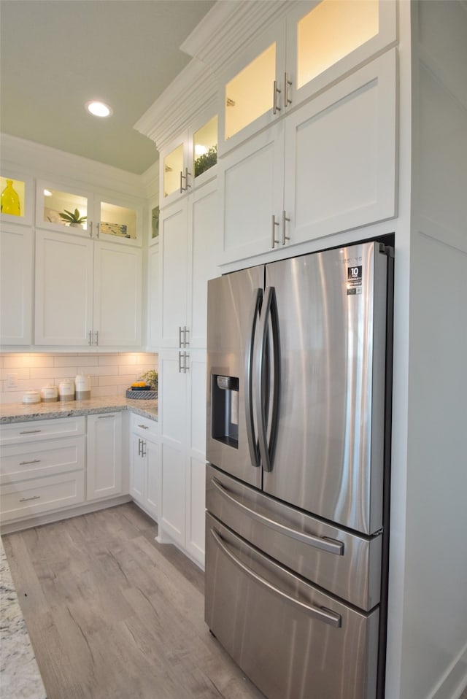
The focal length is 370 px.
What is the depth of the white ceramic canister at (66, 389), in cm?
335.9
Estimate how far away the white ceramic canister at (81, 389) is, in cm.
343.8
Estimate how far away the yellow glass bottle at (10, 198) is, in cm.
296.3
